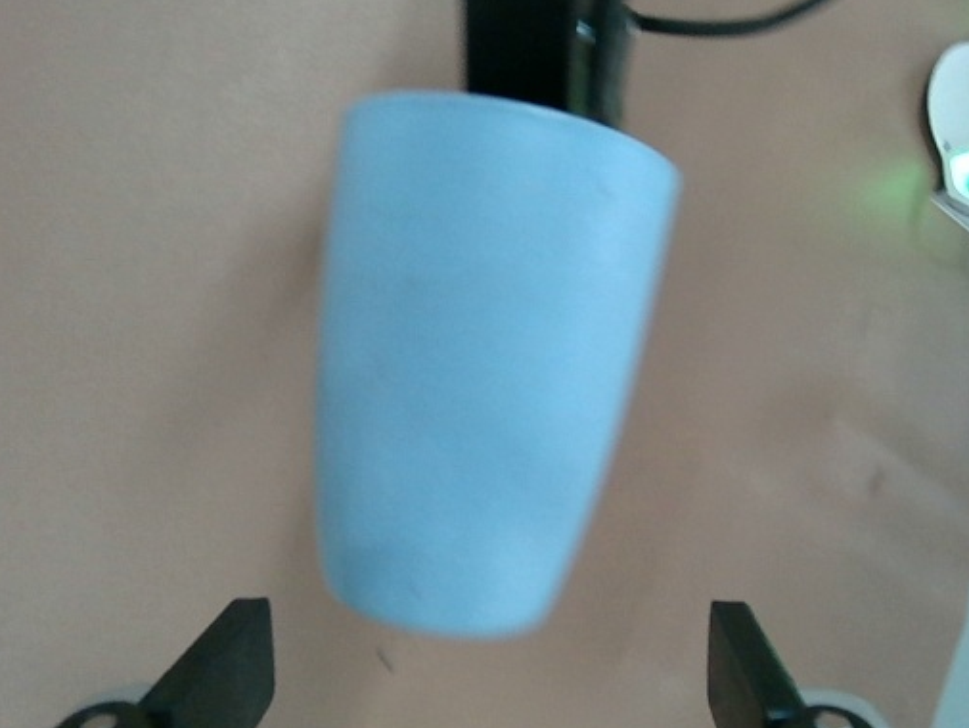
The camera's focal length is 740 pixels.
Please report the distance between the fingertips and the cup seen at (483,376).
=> 2.4 in
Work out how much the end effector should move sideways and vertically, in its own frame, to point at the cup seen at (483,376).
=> 0.1 in left, then 2.3 in up
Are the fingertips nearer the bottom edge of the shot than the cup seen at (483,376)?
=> yes
